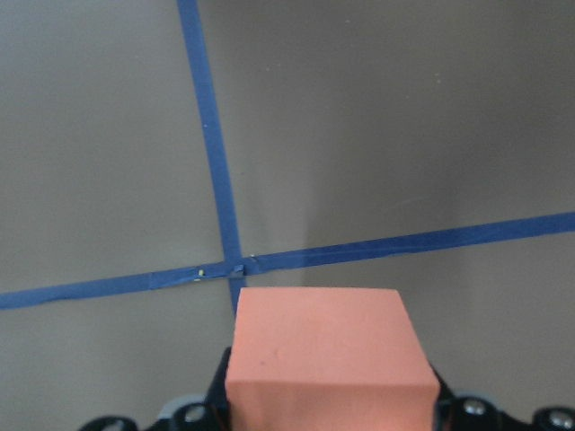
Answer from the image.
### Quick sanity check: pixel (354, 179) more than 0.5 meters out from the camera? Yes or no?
no

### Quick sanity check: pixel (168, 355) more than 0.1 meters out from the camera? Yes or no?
yes

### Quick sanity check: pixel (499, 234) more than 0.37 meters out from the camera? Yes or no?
no

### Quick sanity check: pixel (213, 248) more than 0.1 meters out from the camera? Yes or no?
yes

